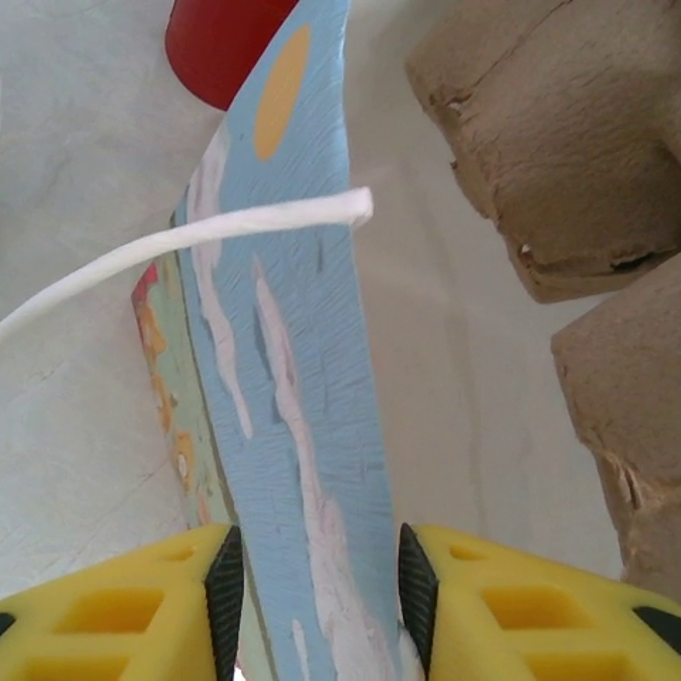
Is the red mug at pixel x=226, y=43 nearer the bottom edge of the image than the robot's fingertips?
no
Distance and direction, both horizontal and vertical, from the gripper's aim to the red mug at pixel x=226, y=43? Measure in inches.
2.3 inches to the left, 3.5 inches up
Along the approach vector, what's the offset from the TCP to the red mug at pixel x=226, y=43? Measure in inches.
13.0 inches
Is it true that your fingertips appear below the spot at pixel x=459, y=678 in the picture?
no
